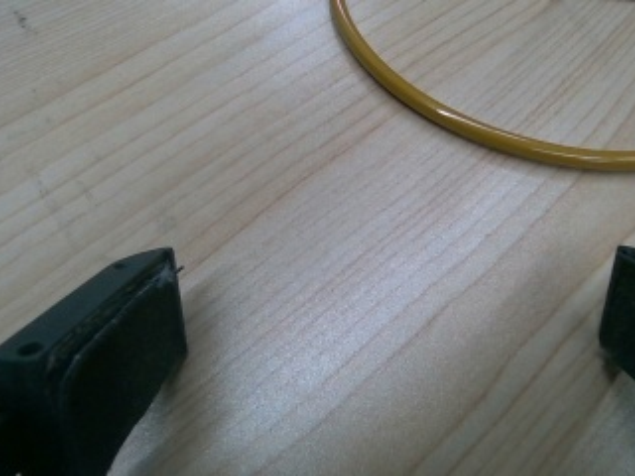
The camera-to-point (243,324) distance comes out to 4.1 inches.
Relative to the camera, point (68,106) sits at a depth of 5.4 inches.
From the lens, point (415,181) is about 4.6 inches away.
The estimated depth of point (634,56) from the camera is 5.2 inches.
